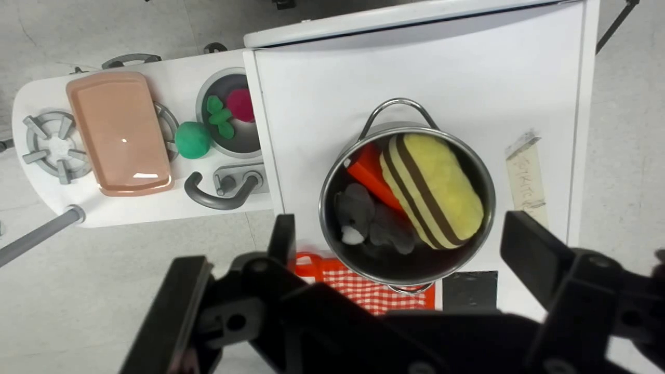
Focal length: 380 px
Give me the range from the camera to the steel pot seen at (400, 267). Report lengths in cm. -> 29.4 cm
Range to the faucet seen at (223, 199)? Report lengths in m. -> 0.579 m
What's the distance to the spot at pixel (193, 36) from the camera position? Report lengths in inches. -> 41.5 in
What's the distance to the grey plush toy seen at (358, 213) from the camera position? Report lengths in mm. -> 293 mm
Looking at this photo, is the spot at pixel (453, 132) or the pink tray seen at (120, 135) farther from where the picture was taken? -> the pink tray seen at (120, 135)
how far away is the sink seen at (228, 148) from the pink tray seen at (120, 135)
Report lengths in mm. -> 194 mm
